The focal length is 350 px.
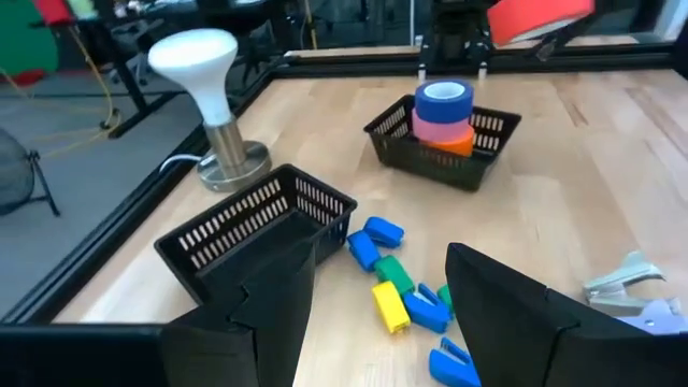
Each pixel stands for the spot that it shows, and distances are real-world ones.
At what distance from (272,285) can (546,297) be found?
5.6 cm

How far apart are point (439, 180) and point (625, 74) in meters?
0.443

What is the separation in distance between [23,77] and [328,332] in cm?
569.3

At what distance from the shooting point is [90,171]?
238.9cm

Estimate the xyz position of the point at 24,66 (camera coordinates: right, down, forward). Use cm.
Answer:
(-385.0, -157.3, 411.4)

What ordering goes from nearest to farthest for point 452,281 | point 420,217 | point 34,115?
point 452,281, point 420,217, point 34,115

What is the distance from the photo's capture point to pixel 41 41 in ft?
13.338

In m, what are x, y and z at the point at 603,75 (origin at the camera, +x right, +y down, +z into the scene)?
(0.438, -0.209, 0.587)

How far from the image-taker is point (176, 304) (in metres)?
0.329

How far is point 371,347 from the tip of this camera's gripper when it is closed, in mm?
192

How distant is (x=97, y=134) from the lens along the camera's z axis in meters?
2.858

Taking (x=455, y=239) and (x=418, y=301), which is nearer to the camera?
(x=418, y=301)

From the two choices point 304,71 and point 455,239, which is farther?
point 304,71

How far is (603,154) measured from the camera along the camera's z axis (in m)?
0.424

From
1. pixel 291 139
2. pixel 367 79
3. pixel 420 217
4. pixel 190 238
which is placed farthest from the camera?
pixel 367 79

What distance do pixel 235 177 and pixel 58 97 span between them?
451.6 centimetres

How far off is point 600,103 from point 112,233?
68.8cm

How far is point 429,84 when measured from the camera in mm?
393

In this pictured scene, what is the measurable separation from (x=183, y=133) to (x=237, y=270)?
2.643m

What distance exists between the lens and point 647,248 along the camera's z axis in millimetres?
313

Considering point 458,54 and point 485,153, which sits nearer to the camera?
point 485,153

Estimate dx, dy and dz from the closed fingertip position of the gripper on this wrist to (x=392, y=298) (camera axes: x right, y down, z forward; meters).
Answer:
(0.027, 0.062, 0.173)

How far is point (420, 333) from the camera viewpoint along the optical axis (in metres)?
0.278

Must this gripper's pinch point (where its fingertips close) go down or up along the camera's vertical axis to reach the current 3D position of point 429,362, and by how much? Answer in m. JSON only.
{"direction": "down", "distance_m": 0.101}

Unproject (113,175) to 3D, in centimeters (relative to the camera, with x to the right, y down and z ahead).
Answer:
(-155.7, -14.8, 229.8)

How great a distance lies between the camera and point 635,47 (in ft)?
2.025

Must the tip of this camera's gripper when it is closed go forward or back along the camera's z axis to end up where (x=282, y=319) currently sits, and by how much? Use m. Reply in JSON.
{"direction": "back", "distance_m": 0.038}
